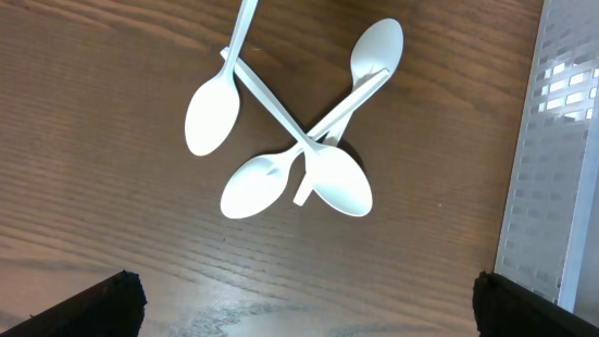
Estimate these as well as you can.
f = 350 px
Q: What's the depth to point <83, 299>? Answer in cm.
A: Approx. 8 centimeters.
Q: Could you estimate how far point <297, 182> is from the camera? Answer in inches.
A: Approx. 11 inches.
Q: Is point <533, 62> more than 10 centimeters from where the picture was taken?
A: Yes.
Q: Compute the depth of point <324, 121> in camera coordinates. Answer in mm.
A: Approx. 277 millimeters.
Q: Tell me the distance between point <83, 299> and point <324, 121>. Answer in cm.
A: Approx. 22 centimeters.
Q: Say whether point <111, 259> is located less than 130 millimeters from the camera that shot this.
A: No.
